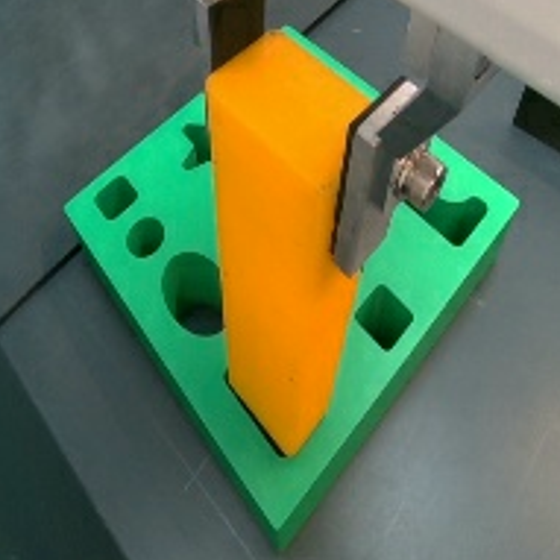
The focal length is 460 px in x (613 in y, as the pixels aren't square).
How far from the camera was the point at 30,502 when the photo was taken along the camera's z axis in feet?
0.778

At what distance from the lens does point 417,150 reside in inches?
4.19

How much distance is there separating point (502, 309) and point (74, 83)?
1.170ft

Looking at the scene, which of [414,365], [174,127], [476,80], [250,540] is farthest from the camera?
[174,127]

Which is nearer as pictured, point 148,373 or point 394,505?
point 394,505

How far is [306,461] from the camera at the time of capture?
246 mm

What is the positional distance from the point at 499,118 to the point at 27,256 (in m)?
0.417

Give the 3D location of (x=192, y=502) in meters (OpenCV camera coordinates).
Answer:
(-0.055, 0.105, 0.287)

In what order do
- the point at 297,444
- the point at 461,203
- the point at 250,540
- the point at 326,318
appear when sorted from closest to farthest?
the point at 326,318 → the point at 297,444 → the point at 250,540 → the point at 461,203

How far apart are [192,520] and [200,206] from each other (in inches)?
6.15

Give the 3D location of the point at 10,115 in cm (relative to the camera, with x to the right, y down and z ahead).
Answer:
(-20.7, -9.4, 34.0)

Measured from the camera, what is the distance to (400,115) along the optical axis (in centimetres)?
10.2

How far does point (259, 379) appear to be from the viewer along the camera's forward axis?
0.217 metres

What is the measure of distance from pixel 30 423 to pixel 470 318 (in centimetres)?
30.8

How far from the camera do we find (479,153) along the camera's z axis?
40.6 cm

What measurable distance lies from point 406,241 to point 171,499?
0.195 meters

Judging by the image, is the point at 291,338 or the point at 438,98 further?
the point at 291,338

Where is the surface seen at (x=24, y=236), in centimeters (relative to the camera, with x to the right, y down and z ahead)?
(-20.0, -2.6, 34.9)

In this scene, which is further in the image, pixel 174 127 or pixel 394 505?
pixel 174 127

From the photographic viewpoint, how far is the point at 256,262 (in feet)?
0.534

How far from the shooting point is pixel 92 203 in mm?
329

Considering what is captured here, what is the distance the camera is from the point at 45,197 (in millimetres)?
356

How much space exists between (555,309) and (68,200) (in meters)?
0.378
